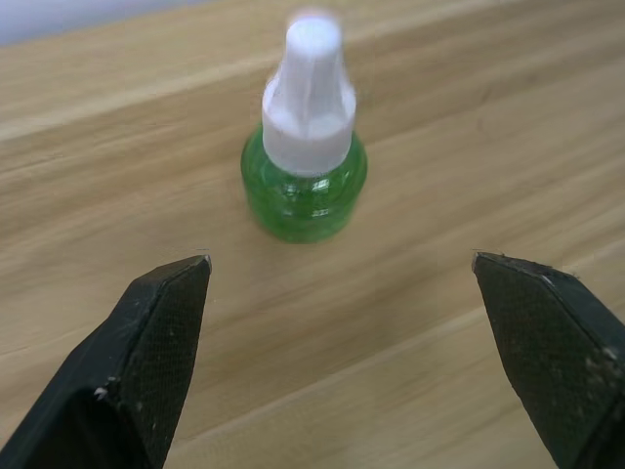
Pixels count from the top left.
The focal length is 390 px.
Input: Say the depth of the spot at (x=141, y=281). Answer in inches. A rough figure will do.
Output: Roughly 3 in.
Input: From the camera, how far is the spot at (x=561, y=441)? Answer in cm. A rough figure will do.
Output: Roughly 7 cm.
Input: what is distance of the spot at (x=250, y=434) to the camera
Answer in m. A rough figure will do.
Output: Roughly 0.13 m.
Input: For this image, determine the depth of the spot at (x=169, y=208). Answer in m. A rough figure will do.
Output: Roughly 0.16 m.
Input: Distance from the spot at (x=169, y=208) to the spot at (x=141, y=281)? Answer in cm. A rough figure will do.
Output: Roughly 9 cm.
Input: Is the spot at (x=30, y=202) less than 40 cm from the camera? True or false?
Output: True.
